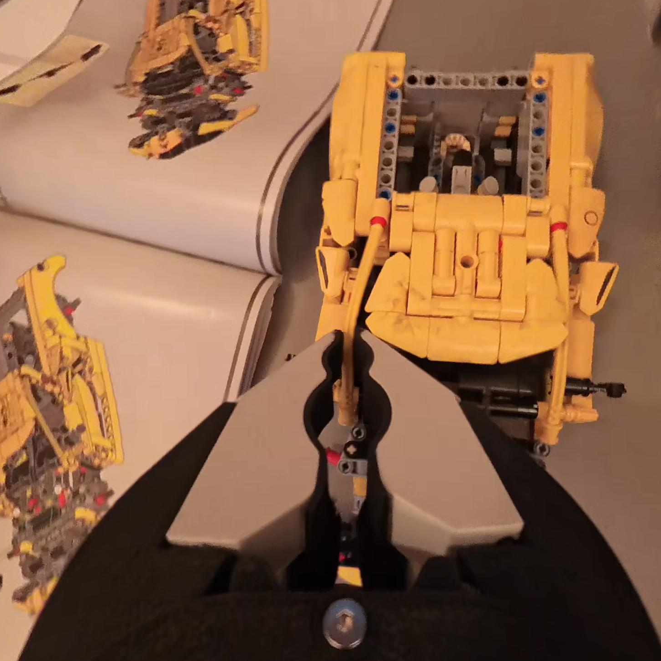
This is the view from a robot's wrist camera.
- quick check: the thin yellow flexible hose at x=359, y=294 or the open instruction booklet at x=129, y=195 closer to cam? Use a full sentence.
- Between the thin yellow flexible hose at x=359, y=294 and the open instruction booklet at x=129, y=195, the one more in the foreground is the thin yellow flexible hose.
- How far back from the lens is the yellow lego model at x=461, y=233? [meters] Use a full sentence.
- The distance from the camera to the yellow lego model at x=461, y=233 is 0.135 m.
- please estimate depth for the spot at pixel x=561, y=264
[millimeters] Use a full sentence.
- In camera coordinates, the spot at pixel x=561, y=264 has a depth of 128 mm.
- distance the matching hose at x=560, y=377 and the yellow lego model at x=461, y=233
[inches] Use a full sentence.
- The 3D distance between the matching hose at x=560, y=377 and the yellow lego model at x=461, y=233 comes to 2.5 in.
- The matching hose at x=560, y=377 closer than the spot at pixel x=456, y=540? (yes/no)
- No
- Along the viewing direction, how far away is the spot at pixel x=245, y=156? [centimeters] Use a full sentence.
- From where the picture was taken, the spot at pixel x=245, y=156 is about 18.5 cm away.
